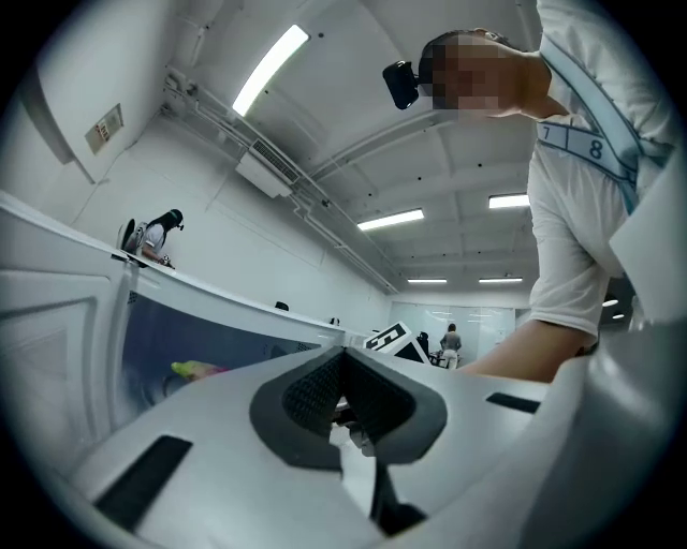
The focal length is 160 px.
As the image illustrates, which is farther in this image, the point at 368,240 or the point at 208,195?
the point at 368,240

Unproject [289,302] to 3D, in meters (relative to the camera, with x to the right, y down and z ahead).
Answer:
(-1.118, 0.640, 3.247)

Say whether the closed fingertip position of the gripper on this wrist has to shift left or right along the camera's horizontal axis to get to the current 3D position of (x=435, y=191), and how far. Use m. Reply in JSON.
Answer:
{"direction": "right", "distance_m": 1.736}

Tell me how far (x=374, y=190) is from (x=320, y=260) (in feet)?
6.550

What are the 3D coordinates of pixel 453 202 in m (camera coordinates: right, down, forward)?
(2.201, -1.403, 2.729)

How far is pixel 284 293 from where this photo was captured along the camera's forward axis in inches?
125.23

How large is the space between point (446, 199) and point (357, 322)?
4065 mm

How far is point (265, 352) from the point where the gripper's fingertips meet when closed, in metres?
0.396

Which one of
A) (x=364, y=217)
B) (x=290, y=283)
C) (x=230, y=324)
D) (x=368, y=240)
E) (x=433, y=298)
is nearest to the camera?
(x=230, y=324)

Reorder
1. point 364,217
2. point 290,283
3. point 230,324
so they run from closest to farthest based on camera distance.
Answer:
point 230,324, point 290,283, point 364,217

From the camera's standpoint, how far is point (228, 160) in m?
2.195

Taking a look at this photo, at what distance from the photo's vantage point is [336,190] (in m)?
3.325

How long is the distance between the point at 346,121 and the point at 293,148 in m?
1.048

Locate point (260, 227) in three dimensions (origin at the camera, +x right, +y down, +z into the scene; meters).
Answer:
(-1.559, -0.839, 2.812)

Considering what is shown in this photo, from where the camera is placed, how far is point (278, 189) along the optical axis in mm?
2527

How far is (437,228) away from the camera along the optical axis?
366.6 centimetres

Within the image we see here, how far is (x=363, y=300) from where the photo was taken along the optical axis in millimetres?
5188

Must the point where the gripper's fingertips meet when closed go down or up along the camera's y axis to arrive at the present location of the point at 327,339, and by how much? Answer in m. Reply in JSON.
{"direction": "down", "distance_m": 0.071}

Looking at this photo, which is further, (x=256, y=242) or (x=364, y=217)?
(x=364, y=217)

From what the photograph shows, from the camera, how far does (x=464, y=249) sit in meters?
4.122

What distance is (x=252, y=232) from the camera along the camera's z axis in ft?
8.883

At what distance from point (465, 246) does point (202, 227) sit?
6012 mm

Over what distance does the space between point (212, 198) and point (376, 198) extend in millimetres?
3121

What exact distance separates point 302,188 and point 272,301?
2.257m

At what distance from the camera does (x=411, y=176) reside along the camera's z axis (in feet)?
8.409

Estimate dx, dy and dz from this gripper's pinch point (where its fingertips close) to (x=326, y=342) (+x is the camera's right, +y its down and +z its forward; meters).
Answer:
(-0.038, 0.077, 0.175)
